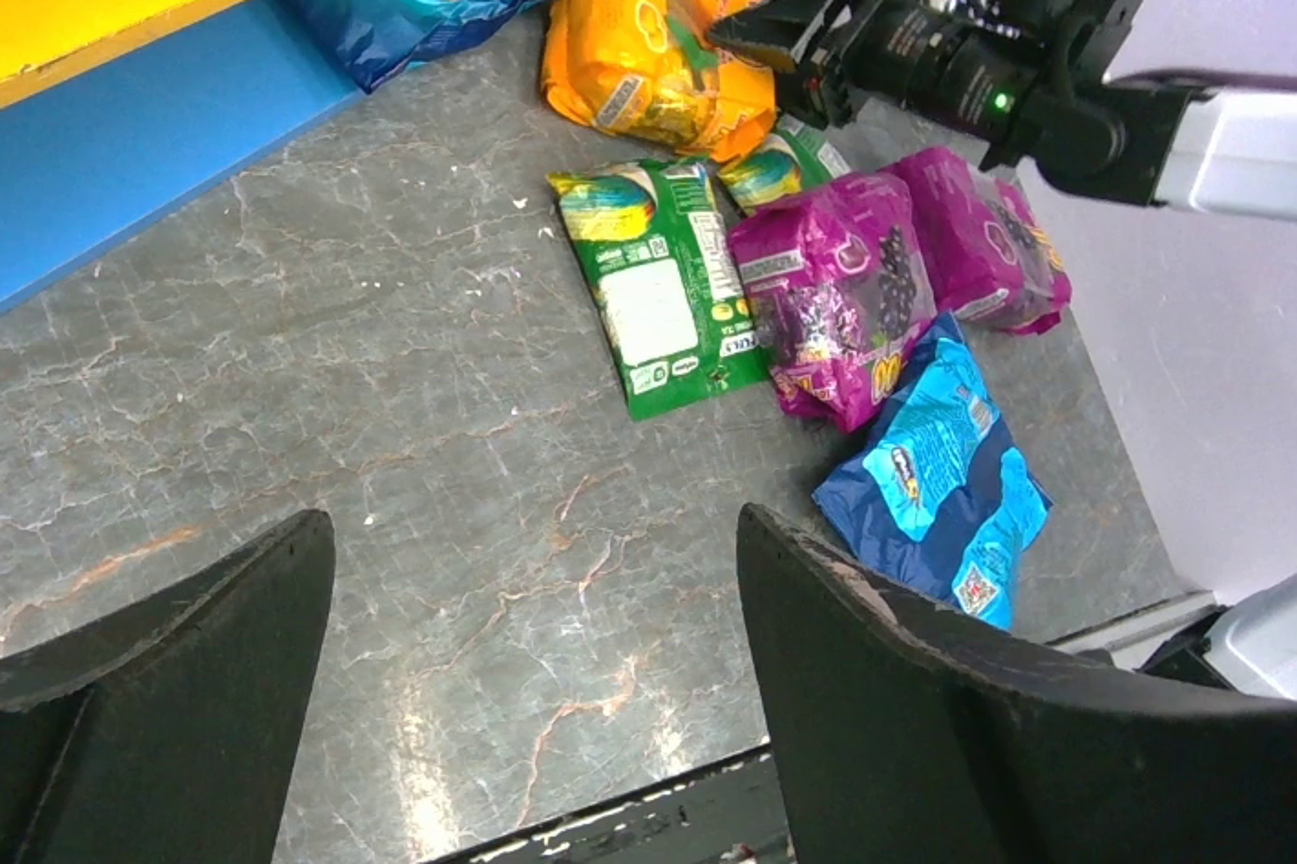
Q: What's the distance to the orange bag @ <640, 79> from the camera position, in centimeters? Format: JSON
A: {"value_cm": 50.3}
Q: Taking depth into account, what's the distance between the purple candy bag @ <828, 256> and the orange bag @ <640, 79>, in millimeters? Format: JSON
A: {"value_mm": 165}
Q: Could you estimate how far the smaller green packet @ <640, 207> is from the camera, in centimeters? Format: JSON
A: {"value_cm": 49.7}
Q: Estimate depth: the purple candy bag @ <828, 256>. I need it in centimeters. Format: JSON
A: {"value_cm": 49.8}
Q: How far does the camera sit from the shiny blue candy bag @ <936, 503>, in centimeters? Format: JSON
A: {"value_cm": 52.6}
